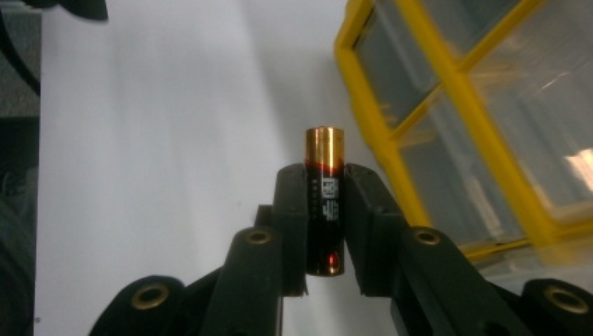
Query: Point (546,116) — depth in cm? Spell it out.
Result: seventeen centimetres
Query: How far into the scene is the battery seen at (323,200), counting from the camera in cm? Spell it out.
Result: nine centimetres
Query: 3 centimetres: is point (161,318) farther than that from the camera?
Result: yes
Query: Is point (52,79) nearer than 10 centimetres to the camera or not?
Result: no
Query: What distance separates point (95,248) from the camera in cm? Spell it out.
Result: twenty-one centimetres
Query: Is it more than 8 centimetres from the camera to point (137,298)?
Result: no
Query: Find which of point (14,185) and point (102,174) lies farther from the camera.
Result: point (14,185)
